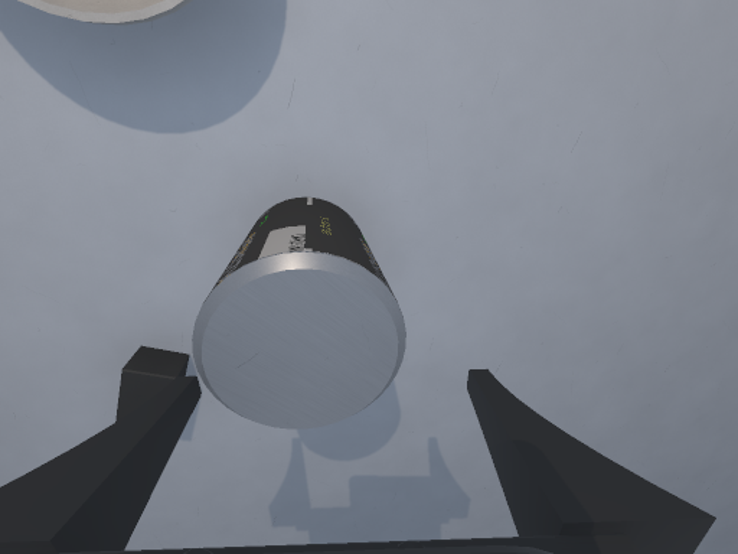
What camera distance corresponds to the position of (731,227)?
259 mm

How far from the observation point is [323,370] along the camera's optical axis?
0.378ft

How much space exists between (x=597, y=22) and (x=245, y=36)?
19.5 centimetres

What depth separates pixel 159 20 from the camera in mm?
155

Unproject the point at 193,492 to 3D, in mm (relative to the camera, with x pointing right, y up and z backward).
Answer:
(-150, -184, -278)

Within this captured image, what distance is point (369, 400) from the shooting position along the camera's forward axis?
0.12m

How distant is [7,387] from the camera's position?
0.21m

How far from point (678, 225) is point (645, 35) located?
0.14m

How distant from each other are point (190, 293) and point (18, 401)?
0.470 ft

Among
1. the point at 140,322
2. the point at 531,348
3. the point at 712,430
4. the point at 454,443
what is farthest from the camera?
the point at 712,430

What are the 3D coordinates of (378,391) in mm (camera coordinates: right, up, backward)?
(4, -43, -123)

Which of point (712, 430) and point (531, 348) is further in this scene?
point (712, 430)

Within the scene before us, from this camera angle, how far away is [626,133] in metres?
0.21

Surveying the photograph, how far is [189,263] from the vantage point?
7.96 inches

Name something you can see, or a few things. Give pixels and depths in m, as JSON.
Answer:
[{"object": "can", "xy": [300, 321], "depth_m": 0.106}, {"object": "block", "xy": [147, 377], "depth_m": 0.200}]

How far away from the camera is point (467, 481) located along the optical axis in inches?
13.10

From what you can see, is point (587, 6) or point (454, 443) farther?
point (454, 443)

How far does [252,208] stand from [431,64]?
0.13 meters
